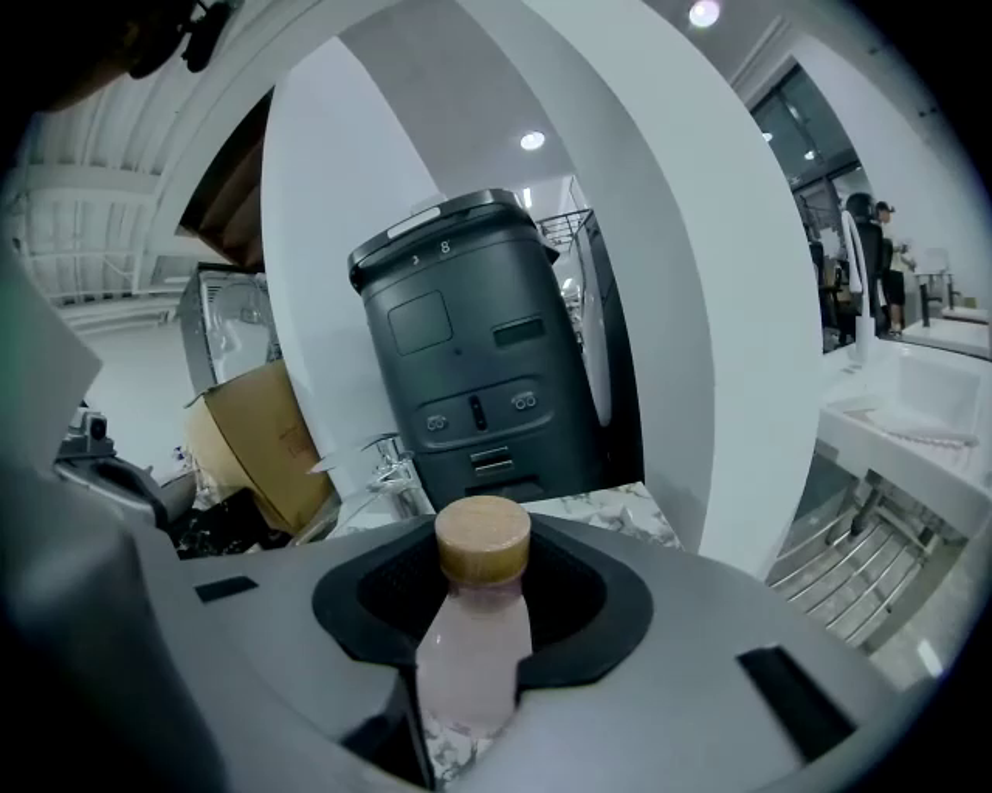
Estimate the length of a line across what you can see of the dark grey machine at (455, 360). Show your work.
Actual size ≈ 52.3 cm
Edge pixels: (382, 380), (574, 330)
Size in pixels = √((574 - 382)² + (380 - 330)²) = 198 px
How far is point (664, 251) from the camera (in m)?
0.21
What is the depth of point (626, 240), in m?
0.28
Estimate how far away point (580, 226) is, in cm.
67.7
